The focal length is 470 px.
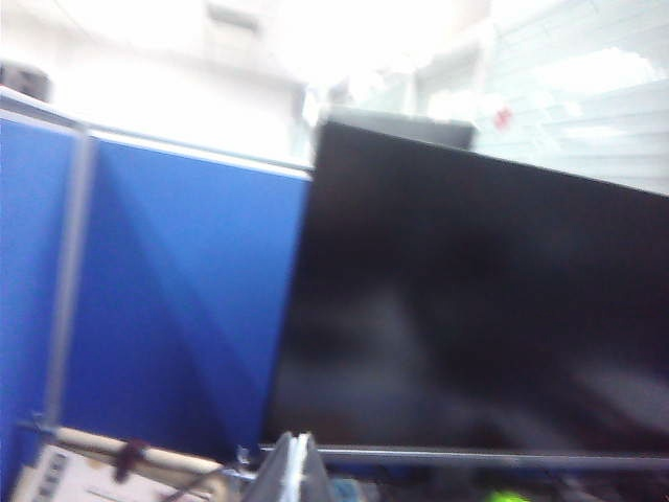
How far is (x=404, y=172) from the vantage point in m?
0.486

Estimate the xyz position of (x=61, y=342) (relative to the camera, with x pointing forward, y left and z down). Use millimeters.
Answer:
(562, 333, 106)

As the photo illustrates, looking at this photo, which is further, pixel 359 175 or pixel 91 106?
pixel 91 106

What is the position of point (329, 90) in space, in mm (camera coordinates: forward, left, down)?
(3528, 101, -1202)

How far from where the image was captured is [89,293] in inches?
22.41

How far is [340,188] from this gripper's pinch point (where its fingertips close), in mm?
393

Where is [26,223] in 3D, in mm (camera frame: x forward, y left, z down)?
(411, 273, -25)

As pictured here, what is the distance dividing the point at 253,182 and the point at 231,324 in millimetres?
187

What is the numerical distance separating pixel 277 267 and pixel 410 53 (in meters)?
2.469

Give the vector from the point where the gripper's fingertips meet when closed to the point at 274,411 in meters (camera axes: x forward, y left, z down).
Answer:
(0.407, 0.064, 0.130)

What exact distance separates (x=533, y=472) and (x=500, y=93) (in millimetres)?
1537

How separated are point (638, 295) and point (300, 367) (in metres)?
0.426

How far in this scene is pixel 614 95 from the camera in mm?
1401

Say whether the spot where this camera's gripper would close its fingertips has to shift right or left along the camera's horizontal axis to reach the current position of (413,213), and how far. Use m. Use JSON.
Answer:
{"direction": "right", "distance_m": 0.083}

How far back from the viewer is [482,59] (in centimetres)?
207.5

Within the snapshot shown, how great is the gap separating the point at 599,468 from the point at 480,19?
6.628 feet

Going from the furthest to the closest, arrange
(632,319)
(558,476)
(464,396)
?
(558,476) → (632,319) → (464,396)

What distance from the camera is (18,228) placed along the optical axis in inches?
15.47

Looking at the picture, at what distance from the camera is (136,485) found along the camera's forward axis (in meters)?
0.443

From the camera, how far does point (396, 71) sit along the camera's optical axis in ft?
9.447

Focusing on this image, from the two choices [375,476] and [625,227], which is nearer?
[625,227]

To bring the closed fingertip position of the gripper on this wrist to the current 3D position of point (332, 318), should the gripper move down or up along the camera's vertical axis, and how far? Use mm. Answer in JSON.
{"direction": "down", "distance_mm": 32}

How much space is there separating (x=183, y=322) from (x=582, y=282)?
491 mm

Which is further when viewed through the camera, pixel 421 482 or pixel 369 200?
pixel 421 482

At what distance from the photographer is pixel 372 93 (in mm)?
3159

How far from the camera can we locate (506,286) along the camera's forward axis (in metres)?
0.542

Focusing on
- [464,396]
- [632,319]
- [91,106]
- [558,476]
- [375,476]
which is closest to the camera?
[464,396]
